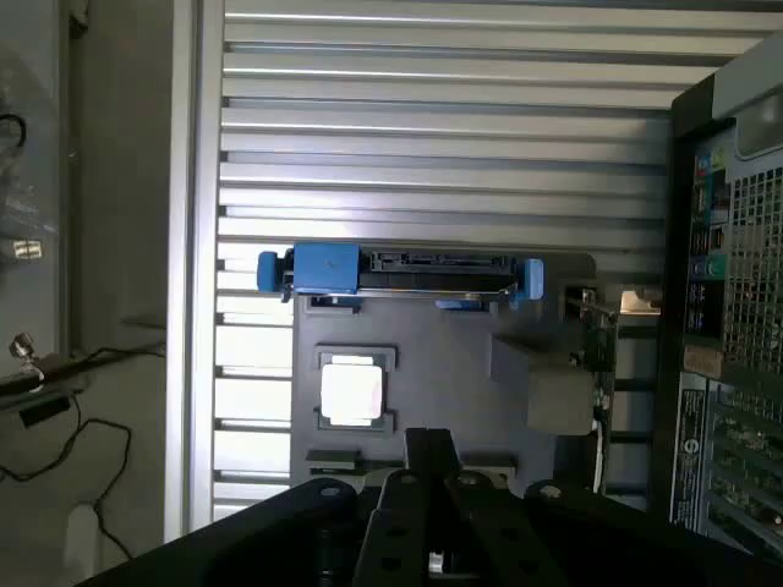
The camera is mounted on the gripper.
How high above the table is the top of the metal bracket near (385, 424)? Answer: 0.8in
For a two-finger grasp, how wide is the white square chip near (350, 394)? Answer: 1.7in
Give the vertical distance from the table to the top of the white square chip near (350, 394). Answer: 0.9in
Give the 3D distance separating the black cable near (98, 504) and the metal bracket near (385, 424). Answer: 48.8in
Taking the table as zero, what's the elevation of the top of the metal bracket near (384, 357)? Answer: 0.8in
